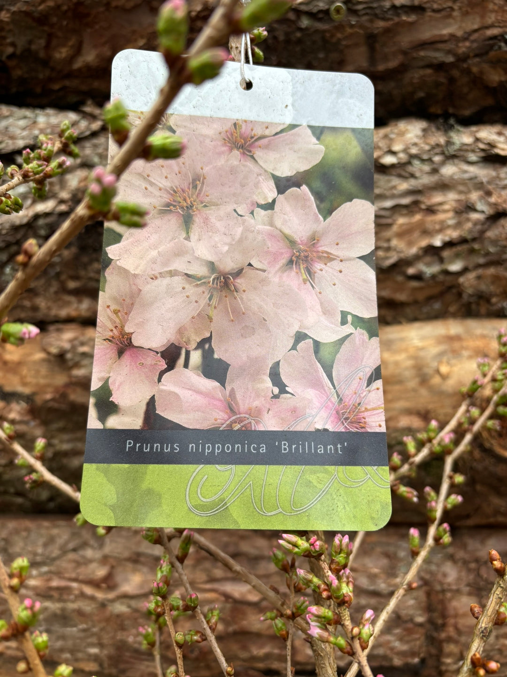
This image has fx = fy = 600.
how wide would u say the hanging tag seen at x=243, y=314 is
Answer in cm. approx. 7.9 cm
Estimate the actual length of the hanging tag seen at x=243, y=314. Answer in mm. approx. 132 mm
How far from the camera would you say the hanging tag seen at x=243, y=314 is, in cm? approx. 17.4 cm
